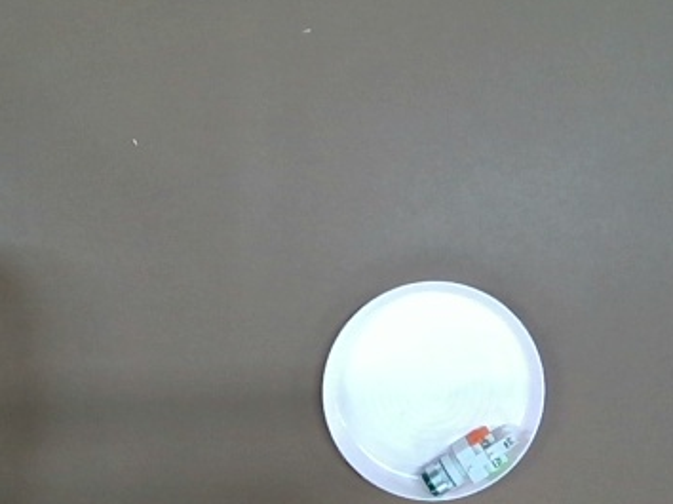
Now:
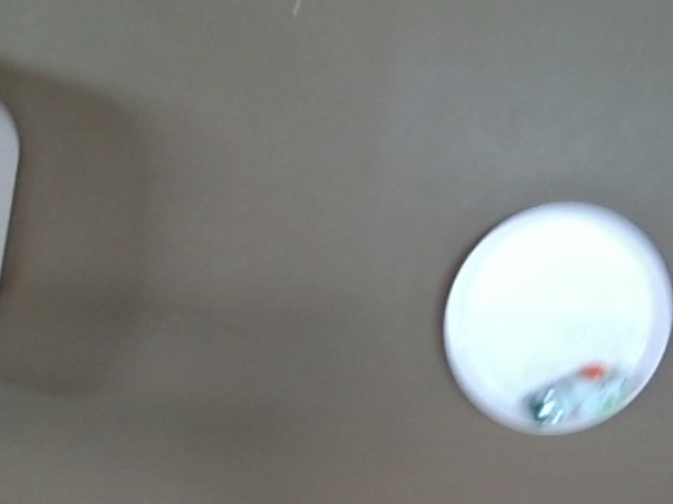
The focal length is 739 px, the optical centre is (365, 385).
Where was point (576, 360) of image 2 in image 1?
[462, 426]
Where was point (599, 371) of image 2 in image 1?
[485, 433]
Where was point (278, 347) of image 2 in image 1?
[172, 458]
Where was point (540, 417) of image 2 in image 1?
[436, 486]
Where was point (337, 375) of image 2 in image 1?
[233, 477]
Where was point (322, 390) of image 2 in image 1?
[221, 494]
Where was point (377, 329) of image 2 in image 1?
[263, 427]
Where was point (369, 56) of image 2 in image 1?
[209, 174]
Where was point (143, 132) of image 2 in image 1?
[13, 278]
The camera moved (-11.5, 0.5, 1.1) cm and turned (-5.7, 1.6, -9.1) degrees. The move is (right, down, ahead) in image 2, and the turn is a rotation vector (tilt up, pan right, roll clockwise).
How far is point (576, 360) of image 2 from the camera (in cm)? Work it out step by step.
Match in image 1: (462, 426)
Lens distortion: small
Without the rotation = (462, 426) rotated by (5.7, -1.6, 9.1) degrees = (439, 366)
Shift in x = 439 - 576 = -137 px
Pixels from centre = 439 - 365 = 74 px
Depth = (focal length * move right - pixels from centre * move ahead) / shift = (739 * (-11.5) - 74 * 1.1) / (-137) = (-8498.5 - 81.4) / (-137) = -8579.9 / (-137) = 62.6 cm
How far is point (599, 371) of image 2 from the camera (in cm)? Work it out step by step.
Match in image 1: (485, 433)
Lens distortion: small
Without the rotation = (485, 433) rotated by (5.7, -1.6, 9.1) degrees = (460, 376)
Shift in x = 460 - 599 = -139 px
Pixels from centre = 460 - 365 = 95 px
Depth = (focal length * move right - pixels from centre * move ahead) / shift = (739 * (-11.5) - 95 * 1.1) / (-139) = (-8498.5 - 104.5) / (-139) = -8603 / (-139) = 61.9 cm
